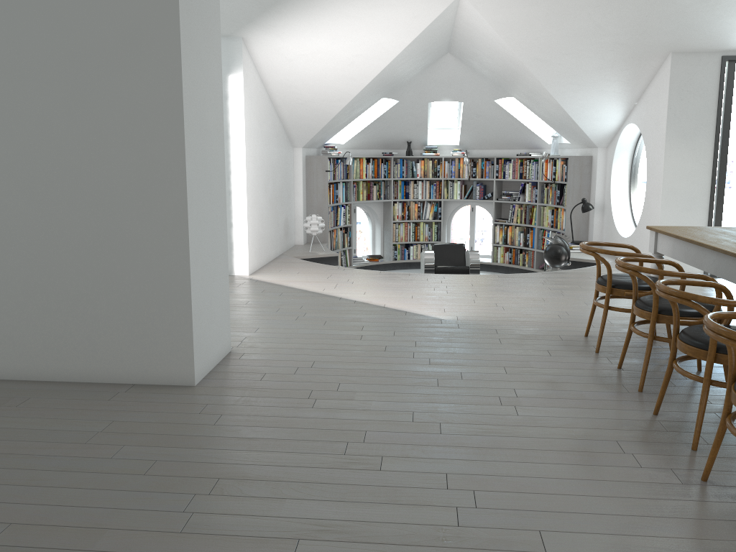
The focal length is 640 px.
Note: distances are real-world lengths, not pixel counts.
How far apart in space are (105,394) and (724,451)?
3203mm

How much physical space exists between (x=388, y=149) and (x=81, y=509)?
9707 mm

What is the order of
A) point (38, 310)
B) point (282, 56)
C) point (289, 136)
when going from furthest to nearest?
point (289, 136), point (282, 56), point (38, 310)

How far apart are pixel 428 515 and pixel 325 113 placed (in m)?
6.79

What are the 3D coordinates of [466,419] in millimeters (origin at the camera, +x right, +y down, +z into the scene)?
(504, 835, 3272)

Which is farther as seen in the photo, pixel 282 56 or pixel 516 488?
pixel 282 56

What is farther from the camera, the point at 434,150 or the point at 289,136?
the point at 434,150

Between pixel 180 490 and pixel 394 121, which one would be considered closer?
pixel 180 490

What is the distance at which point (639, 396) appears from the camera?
141 inches

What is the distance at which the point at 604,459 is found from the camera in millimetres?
2836

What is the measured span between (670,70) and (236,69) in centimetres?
468

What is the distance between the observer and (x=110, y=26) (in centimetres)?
347

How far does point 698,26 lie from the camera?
6400 millimetres

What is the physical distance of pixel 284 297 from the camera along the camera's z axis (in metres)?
6.13

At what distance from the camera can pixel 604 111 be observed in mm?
8144

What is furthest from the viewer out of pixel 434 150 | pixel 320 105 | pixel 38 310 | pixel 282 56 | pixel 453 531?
pixel 434 150

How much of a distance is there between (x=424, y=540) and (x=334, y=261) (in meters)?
6.82

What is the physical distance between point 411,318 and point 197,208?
2254 mm

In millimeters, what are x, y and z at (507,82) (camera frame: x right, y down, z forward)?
(1922, -2400, 8757)

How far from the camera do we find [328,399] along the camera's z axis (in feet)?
11.6

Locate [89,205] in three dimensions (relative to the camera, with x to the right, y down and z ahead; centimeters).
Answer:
(-159, -29, 363)

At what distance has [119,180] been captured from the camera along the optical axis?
11.8ft

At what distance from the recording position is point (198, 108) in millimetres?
3734
